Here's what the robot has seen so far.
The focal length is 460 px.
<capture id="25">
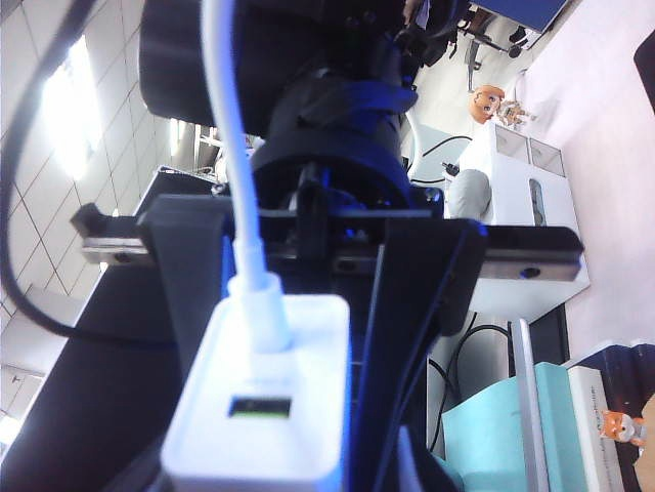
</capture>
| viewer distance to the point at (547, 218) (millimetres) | 570 |
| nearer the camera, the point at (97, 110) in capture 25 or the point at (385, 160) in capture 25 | point at (385, 160) in capture 25 |
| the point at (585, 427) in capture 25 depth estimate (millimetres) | 394 |
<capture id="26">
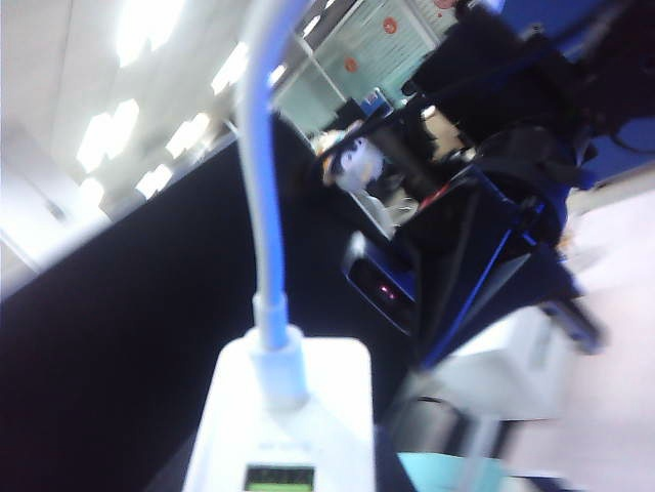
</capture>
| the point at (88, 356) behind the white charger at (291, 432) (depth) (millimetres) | 233 |
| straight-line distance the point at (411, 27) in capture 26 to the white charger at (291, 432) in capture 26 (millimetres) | 4965 |
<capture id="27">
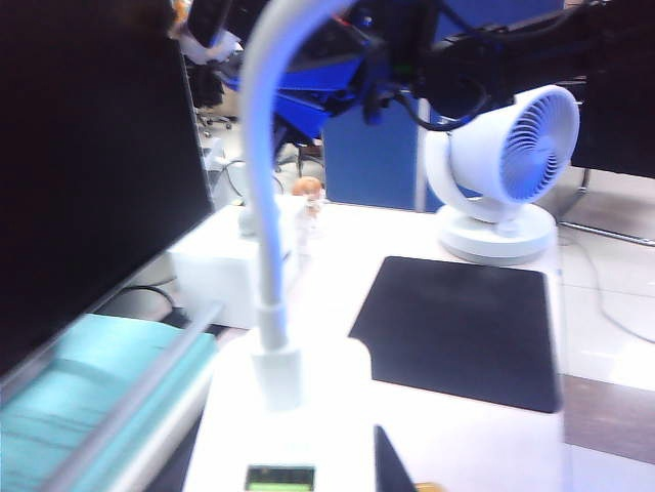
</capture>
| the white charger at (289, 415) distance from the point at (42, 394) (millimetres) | 476 |
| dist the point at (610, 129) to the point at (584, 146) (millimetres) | 128 |
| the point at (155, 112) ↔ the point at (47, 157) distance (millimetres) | 147 |
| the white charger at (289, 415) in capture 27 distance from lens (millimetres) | 90 |
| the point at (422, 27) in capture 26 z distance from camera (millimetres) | 4459 |
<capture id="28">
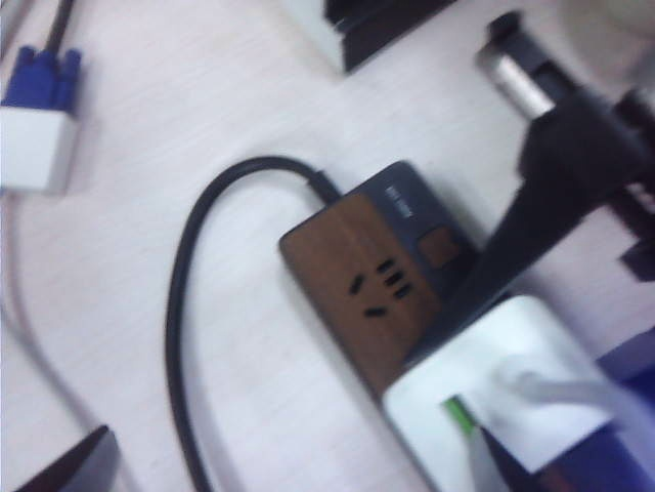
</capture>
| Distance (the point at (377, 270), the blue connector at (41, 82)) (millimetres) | 192 |
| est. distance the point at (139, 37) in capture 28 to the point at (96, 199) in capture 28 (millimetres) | 92 |
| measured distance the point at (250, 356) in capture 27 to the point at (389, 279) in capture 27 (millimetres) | 710 |
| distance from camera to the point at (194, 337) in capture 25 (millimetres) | 130 |
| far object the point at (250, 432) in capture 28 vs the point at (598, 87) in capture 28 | point at (598, 87) in capture 28 |
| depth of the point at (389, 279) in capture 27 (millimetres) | 789 |
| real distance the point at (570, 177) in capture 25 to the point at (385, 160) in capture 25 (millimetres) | 559 |
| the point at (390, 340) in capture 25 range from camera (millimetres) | 129 |
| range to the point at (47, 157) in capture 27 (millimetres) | 376 |
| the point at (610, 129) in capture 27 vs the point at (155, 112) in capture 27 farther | point at (610, 129) in capture 27 |
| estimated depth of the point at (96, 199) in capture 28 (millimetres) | 235 |
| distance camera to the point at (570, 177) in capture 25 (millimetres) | 637 |
